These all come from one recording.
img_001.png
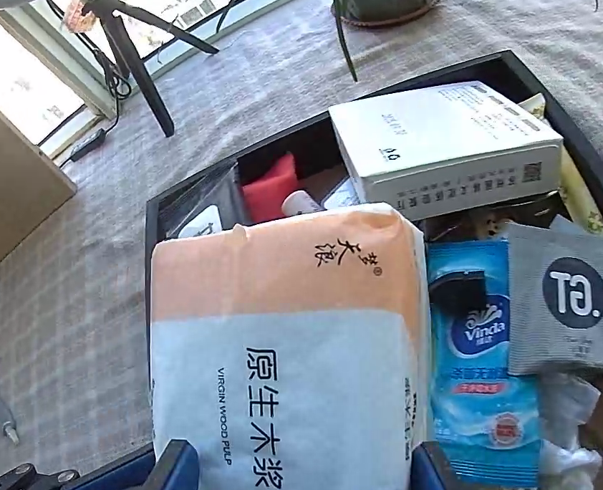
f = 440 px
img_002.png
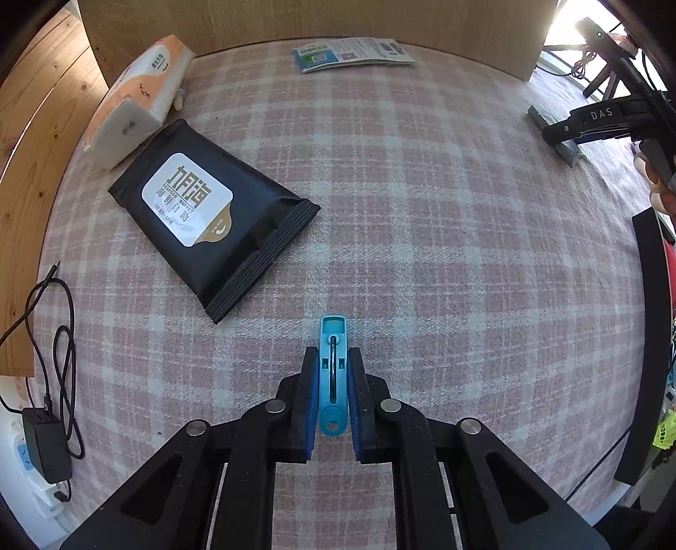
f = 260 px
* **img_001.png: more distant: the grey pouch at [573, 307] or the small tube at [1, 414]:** the small tube
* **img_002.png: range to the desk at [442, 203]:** 12.9cm
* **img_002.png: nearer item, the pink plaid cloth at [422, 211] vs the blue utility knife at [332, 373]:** the blue utility knife
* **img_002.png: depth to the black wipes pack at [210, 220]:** 12.5cm
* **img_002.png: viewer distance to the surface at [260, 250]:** 12.3cm
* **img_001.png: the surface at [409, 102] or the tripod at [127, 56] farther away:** the tripod at [127, 56]
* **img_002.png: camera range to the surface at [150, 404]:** 10.9cm
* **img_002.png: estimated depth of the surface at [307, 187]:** 13.0cm
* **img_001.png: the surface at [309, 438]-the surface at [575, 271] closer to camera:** the surface at [309, 438]
